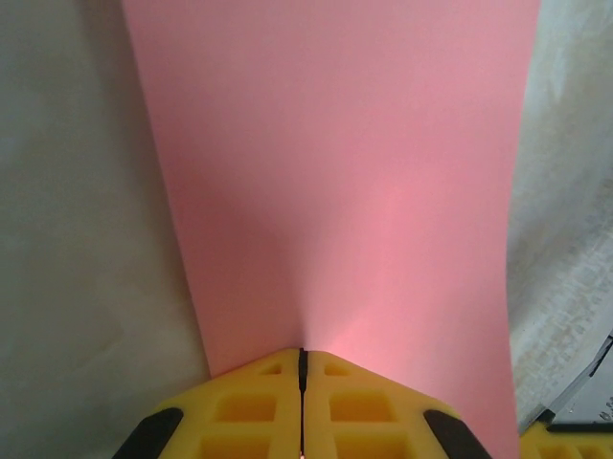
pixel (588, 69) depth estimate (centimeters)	12.2
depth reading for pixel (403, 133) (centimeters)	8.2
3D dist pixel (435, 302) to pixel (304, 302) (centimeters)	6.2
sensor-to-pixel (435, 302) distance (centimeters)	12.8
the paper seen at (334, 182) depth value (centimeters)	7.6
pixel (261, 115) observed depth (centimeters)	6.0
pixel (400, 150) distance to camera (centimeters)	8.4
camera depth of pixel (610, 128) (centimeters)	15.9
